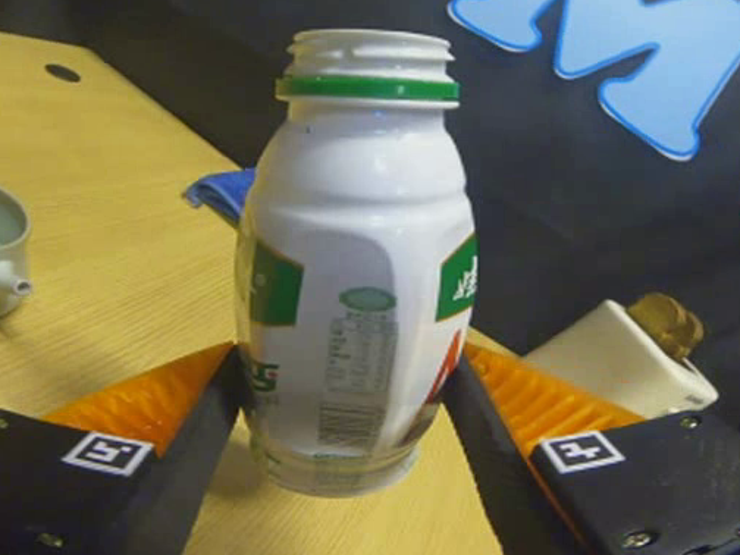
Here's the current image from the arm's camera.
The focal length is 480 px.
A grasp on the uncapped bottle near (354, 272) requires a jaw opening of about 5.6 cm.
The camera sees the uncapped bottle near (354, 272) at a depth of 9.8 cm.
